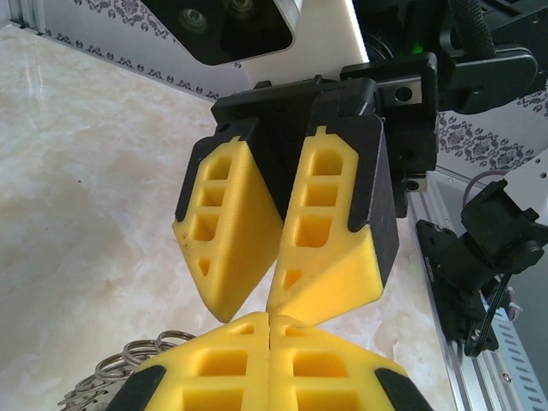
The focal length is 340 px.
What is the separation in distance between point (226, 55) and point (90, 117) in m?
0.40

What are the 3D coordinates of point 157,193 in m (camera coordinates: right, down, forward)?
(-0.139, -0.014, 0.398)

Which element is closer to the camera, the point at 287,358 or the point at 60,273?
the point at 287,358

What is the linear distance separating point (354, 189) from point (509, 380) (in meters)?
0.42

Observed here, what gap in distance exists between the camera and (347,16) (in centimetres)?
11.5

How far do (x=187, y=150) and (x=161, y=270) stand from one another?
0.20 m

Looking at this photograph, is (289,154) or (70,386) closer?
(289,154)

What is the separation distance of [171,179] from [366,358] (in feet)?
1.28

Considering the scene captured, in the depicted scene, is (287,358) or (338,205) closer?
(287,358)

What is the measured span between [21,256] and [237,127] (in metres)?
0.27

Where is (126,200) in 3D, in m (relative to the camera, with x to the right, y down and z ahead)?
(-0.166, -0.005, 0.375)

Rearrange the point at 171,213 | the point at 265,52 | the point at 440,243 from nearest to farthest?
the point at 265,52, the point at 171,213, the point at 440,243

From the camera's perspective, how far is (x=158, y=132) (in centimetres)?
47.9

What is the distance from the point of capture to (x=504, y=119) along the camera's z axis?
0.64 m

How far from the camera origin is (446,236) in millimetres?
532

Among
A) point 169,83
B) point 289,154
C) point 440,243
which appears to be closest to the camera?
point 289,154

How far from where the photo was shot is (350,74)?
0.13 meters

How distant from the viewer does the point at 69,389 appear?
0.783 ft

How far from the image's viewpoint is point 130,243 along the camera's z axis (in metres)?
0.34

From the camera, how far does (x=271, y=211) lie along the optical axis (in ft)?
0.48

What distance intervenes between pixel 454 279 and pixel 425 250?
0.207 feet

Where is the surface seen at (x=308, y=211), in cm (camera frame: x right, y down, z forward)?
(1.0, 0.2, 10.3)

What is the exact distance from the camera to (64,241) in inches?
12.46
